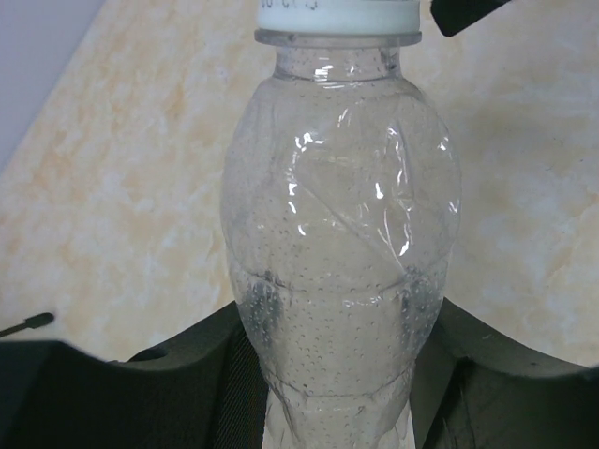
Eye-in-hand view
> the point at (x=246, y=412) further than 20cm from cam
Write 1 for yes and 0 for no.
0
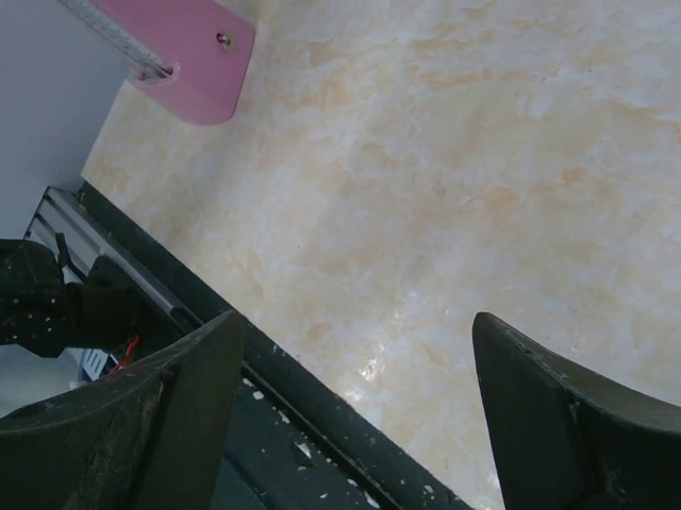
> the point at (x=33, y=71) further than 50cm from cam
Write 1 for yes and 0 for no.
1
